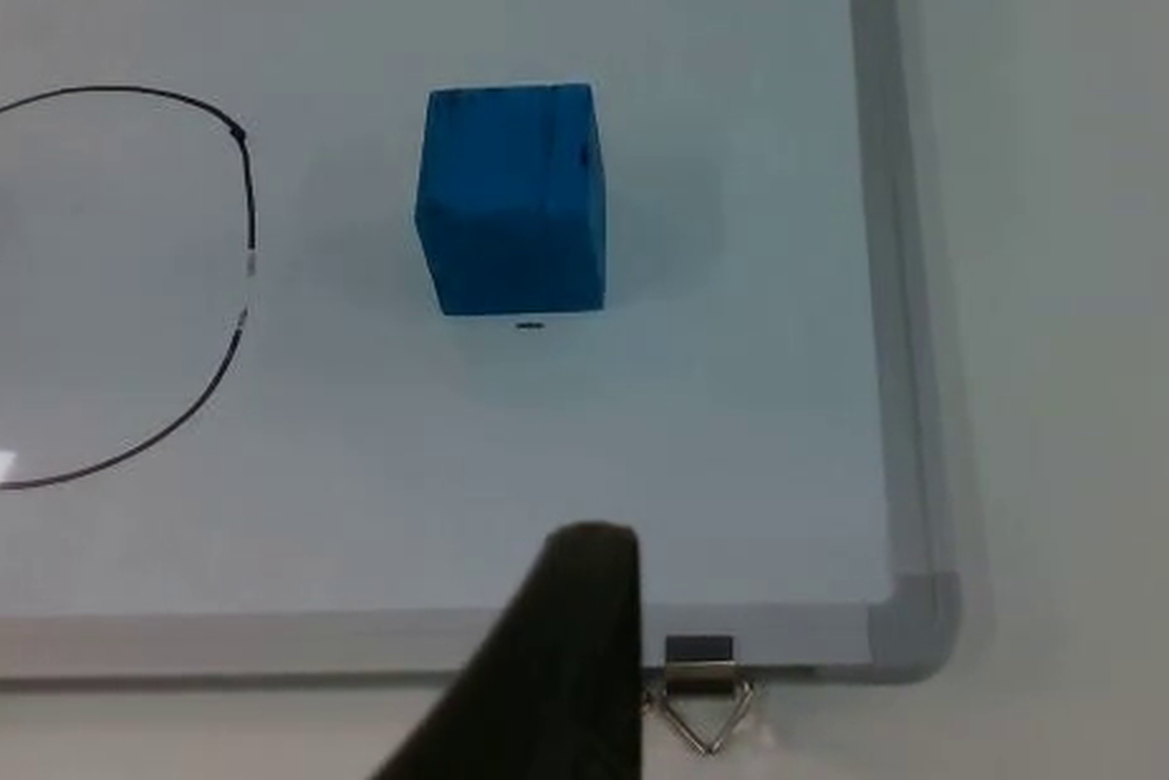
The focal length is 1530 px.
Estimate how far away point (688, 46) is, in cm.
53.3
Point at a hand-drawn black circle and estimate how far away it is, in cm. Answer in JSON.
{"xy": [69, 92], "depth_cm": 53.6}
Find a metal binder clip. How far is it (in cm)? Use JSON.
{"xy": [698, 672], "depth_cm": 39.0}
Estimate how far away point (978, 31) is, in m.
0.537
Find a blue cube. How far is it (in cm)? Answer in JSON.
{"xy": [513, 180], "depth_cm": 42.8}
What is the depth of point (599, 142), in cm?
47.4
